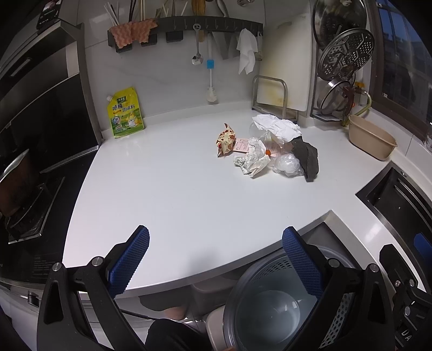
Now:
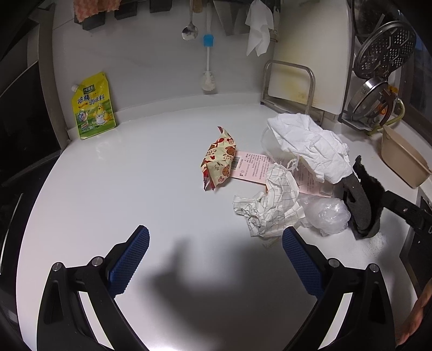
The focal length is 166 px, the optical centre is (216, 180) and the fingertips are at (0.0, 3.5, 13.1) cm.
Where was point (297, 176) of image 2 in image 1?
[270, 148]
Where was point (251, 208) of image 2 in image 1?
[242, 159]
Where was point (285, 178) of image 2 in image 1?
[257, 142]
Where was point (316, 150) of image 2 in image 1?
[275, 126]
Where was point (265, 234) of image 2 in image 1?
[250, 170]
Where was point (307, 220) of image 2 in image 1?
[275, 167]
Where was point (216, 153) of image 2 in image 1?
[224, 137]
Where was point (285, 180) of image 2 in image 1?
[257, 143]
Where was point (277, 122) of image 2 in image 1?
[256, 117]
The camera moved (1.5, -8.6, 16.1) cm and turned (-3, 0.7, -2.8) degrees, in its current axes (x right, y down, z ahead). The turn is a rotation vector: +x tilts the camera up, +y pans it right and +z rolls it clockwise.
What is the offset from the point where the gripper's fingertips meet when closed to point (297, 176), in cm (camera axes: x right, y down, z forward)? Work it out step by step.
Same point in image 1: (270, 148)
Lens distortion: too large to triangulate
Depth by eye: about 21.6 cm
Right of the camera: about 11.6 cm
Down from the camera: about -0.7 cm
Offset = (right, down, depth) - fingertips = (11.6, -0.7, 21.6) - (0.0, 3.5, 13.1) = (11.6, -4.2, 8.5) cm
Would closing now pinch that exact spot? no
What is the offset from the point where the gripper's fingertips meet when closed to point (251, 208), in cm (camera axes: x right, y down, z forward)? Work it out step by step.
Same point in image 1: (242, 159)
Lens distortion: small
Corrected for the turn = (242, 159) rotated by (3, -0.7, 2.8) degrees = (241, 151)
Parallax in y = 151 - 208 = -57 px
Pixels from centre = 151 - 180 = -29 px
Depth = (focal length * move down - pixels from centre * move ahead) / parallax = (166 * (-8.6) - (-29) * 16.1) / (-57) = (-1427.6 - (-466.9)) / (-57) = -960.7 / (-57) = 16.9 cm
Right of the camera: about 3.7 cm
Down from the camera: about 3.0 cm
Offset = (right, down, depth) - fingertips = (3.7, 3.0, 16.9) - (0.0, 3.5, 13.1) = (3.7, -0.5, 3.8) cm
Would closing now pinch that exact spot? no
